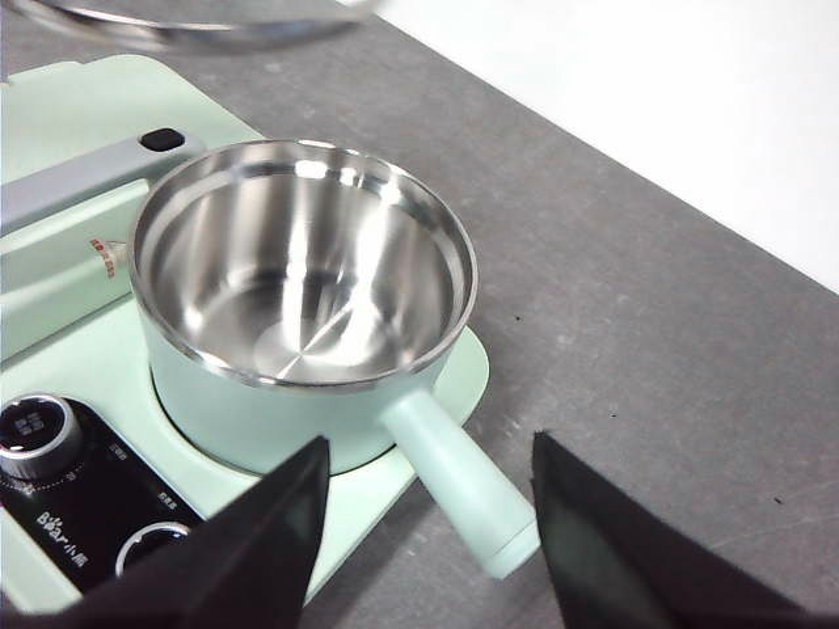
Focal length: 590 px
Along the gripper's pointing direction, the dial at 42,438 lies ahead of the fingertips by 114 mm.
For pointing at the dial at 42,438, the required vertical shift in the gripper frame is down.
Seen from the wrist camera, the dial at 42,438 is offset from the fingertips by 167 mm to the left.
